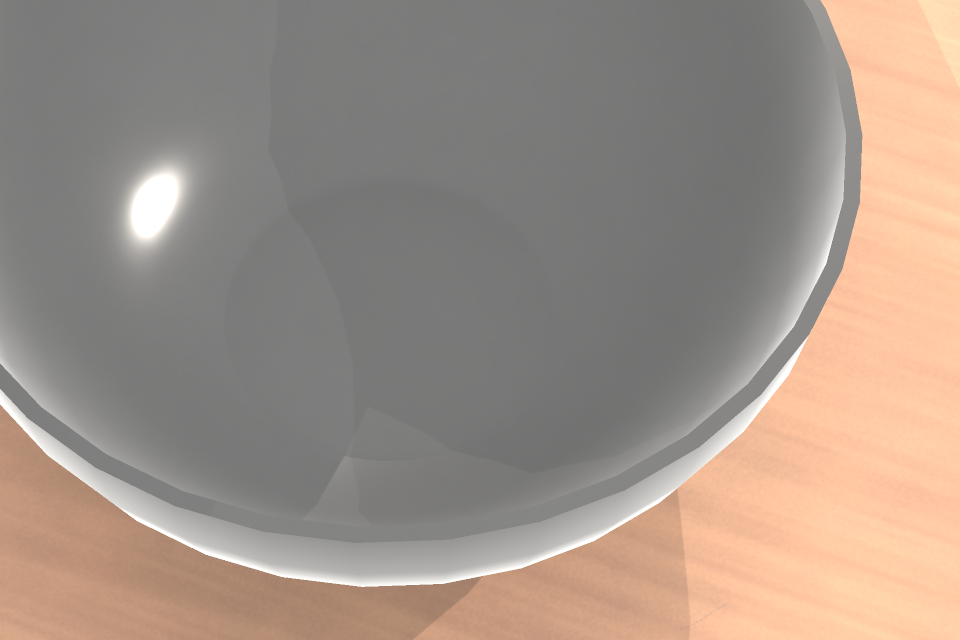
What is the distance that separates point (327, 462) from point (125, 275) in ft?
0.193

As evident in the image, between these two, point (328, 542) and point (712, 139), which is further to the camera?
point (712, 139)

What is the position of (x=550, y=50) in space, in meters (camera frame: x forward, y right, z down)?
(0.473, 0.015, -0.059)

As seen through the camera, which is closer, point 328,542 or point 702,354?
point 328,542

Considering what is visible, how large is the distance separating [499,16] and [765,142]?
0.235ft

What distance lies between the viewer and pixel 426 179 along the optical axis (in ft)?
1.567

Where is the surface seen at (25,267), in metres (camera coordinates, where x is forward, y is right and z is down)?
(0.430, -0.090, -0.010)

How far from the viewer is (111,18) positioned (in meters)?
0.453

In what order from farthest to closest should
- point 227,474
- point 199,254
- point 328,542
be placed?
point 199,254 > point 227,474 > point 328,542

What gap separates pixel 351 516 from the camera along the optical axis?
1.402 feet

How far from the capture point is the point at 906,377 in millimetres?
458

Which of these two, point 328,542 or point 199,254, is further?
point 199,254

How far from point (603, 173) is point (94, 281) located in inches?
4.37

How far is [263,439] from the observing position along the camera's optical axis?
0.441 meters

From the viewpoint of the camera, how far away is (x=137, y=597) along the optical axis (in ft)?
1.402

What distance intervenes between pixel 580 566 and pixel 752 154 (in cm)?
9.0

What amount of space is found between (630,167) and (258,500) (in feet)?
0.359

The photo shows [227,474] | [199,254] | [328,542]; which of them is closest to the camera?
[328,542]

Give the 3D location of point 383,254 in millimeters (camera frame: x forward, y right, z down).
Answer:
(467, -21, -14)

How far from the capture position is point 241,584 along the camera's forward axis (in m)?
0.429

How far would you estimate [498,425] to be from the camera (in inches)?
17.53

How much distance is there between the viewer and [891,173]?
487 mm

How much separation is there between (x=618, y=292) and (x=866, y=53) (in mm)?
95
